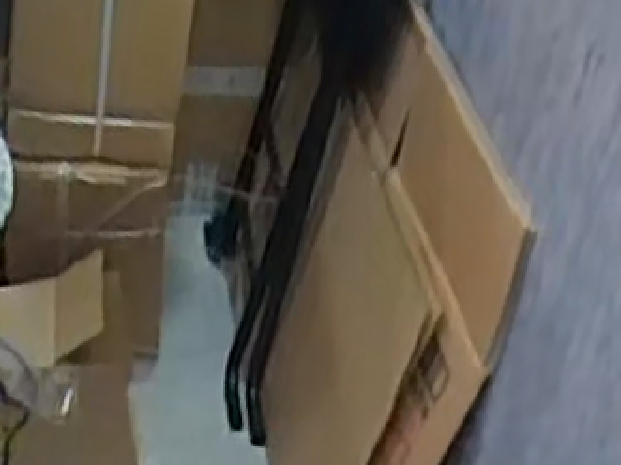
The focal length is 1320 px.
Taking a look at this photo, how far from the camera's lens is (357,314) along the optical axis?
1583 mm

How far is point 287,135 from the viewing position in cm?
167.9

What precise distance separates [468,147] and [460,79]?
0.246 feet

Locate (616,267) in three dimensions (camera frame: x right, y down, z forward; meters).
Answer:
(0.216, 0.023, 0.993)

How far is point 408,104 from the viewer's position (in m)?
1.401

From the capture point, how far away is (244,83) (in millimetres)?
1968

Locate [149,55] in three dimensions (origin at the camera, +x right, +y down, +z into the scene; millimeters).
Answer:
(-189, -208, 1532)

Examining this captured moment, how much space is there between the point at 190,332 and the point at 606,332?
38.14 inches

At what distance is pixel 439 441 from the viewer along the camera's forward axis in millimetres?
1297

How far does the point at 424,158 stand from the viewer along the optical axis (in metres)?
1.331

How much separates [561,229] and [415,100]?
1.001 feet

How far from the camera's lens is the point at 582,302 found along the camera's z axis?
106.0cm

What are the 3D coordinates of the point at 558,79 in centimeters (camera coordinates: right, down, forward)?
(20.5, -13.0, 113.9)

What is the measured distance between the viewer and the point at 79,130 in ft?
5.009

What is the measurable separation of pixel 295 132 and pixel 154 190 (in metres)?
0.201

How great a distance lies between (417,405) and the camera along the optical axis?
1.304 meters
